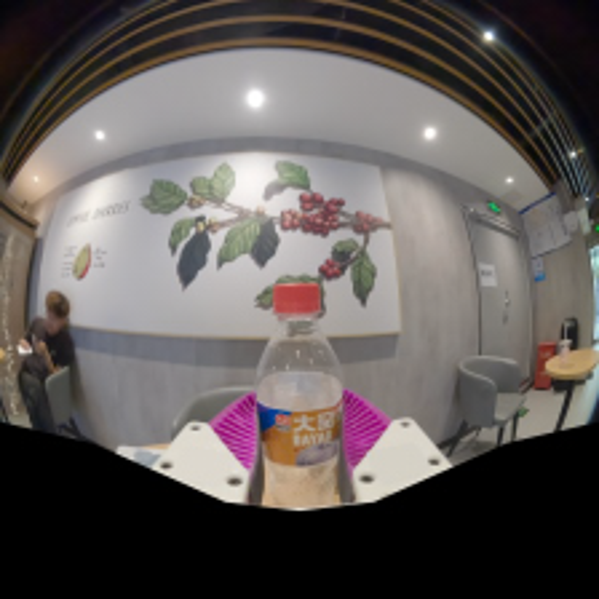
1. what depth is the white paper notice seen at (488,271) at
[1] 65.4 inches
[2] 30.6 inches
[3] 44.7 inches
[1]
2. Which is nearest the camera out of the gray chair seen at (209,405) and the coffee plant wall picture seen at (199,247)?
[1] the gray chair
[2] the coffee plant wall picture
[1]
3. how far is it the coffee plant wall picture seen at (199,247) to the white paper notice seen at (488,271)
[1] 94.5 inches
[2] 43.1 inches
[1]
